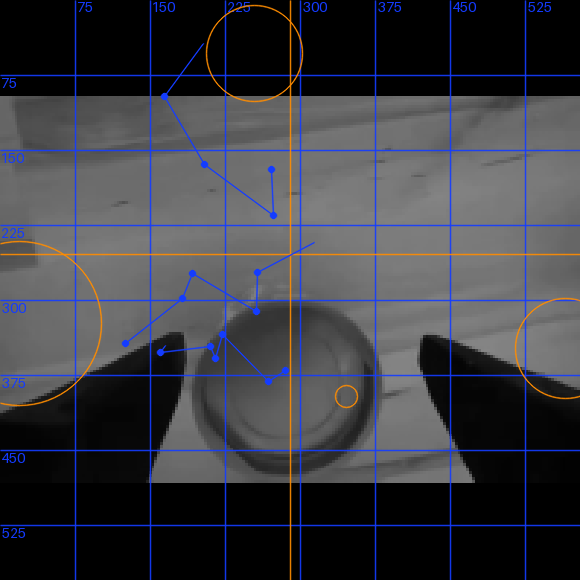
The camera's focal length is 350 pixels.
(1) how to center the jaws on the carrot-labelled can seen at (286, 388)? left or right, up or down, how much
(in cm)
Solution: left by 0.7 cm / down by 1.9 cm
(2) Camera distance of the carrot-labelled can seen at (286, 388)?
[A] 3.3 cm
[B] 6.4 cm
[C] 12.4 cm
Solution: C
